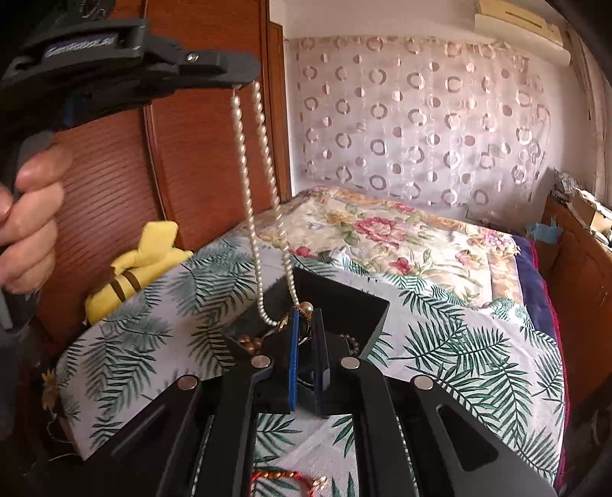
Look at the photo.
**Question:** In three-dimensional space, how far apart are the spot at (204,147) and the spot at (326,86) (metres)? Reply in plain English.
**Answer:** The spot at (326,86) lies at a distance from the spot at (204,147) of about 1.46 m.

**Question:** What's the depth to the spot at (115,258) (metres)? Reply in plain English.
**Answer:** The depth of the spot at (115,258) is 0.68 m.

**Question:** Okay, the spot at (339,116) versus the spot at (204,147): which one's closer to the camera? Reply in plain English.
**Answer:** Between the spot at (339,116) and the spot at (204,147), the one that comes first in depth is the spot at (204,147).

